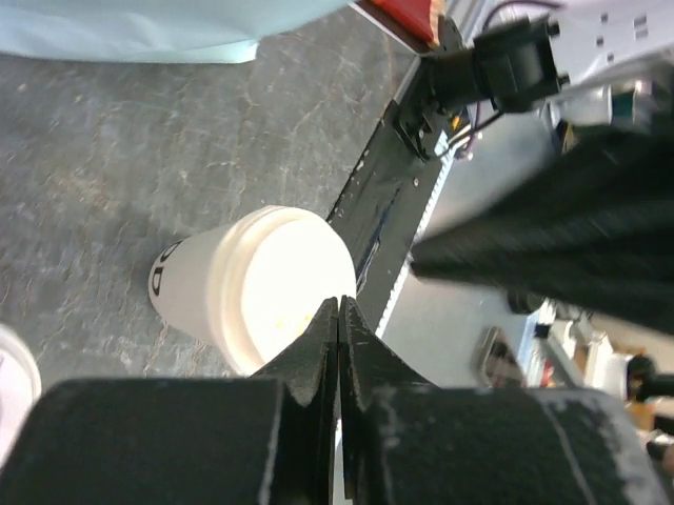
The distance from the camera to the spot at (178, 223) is 283 mm.
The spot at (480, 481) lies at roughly 29 mm from the camera.
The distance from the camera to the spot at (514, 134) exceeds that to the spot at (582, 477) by 657 mm.
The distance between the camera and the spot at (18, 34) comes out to 196 mm.
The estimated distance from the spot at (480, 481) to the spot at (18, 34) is 265 mm.
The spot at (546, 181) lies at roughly 136 mm from the camera.
